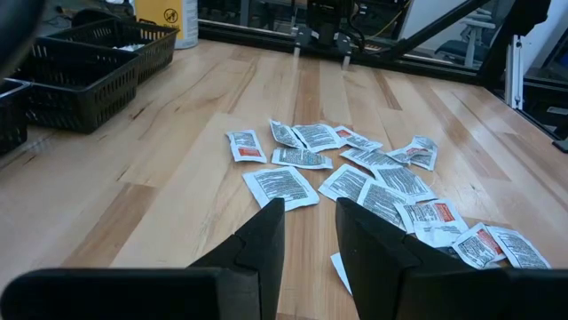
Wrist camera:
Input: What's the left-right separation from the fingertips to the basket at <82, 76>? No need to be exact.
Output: 26 cm to the left
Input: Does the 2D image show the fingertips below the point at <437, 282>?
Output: no
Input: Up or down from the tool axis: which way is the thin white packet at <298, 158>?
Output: down
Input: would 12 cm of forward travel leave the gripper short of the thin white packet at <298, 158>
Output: yes
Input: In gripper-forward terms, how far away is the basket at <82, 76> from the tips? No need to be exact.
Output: 26 cm
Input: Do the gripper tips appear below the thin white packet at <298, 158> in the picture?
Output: yes
